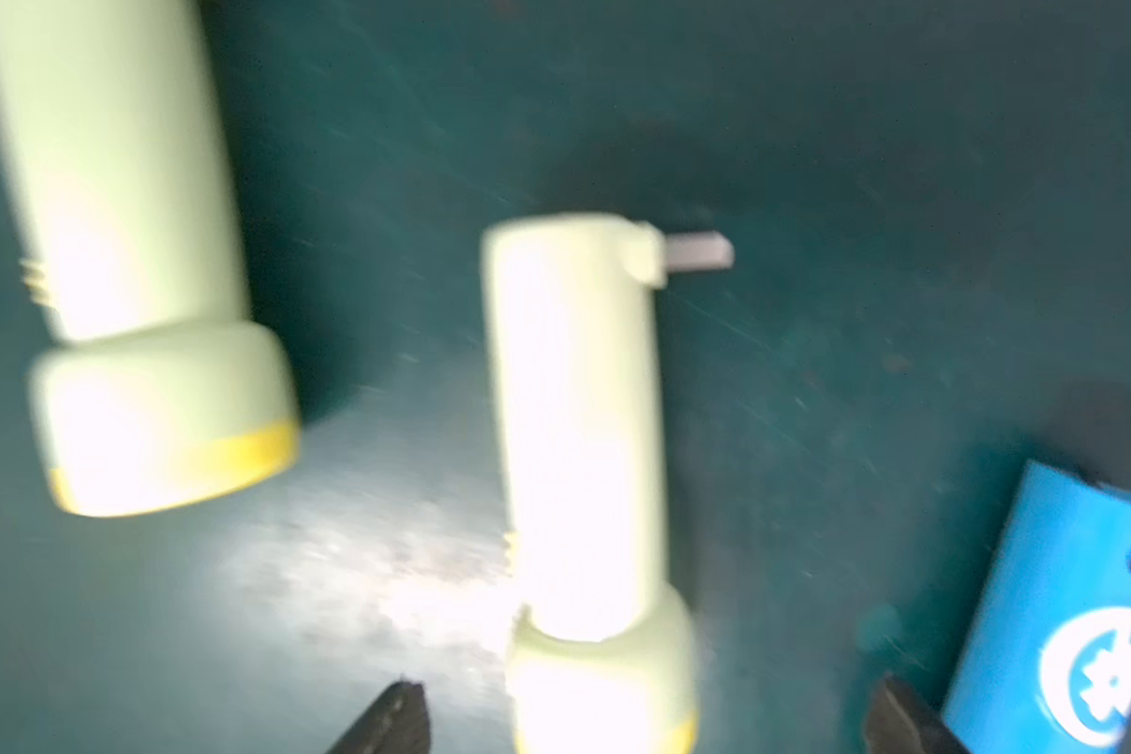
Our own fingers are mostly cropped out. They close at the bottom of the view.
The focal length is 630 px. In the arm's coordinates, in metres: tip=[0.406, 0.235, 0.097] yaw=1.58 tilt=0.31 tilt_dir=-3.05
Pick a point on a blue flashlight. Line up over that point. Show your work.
Blue flashlight: at (1080, 638)
Spot straight below the gripper: (638, 562)
Offset right in the picture: about 0.103 m
Offset up in the picture: about -0.017 m
Picture right, in the arm's axes = (cos(yaw), sin(yaw)) = (cos(1.58), sin(1.58)) = (-0.009, 1.000)
Picture up, in the arm's axes = (-sin(yaw), cos(yaw)) = (-1.000, -0.009)
Move = offset right * picture right + offset up * picture up = 0.103 * (-0.009, 1.000) + (-0.017) * (-1.000, -0.009) = (0.016, 0.103) m
Target = tip + move = (0.406, 0.235) + (0.016, 0.103) = (0.422, 0.338) m
Distance to move = sqrt(0.016^2 + 0.103^2) = 0.104 m
Lined up before the move (within 0.02 m)? 0.104 >= 0.02, so no
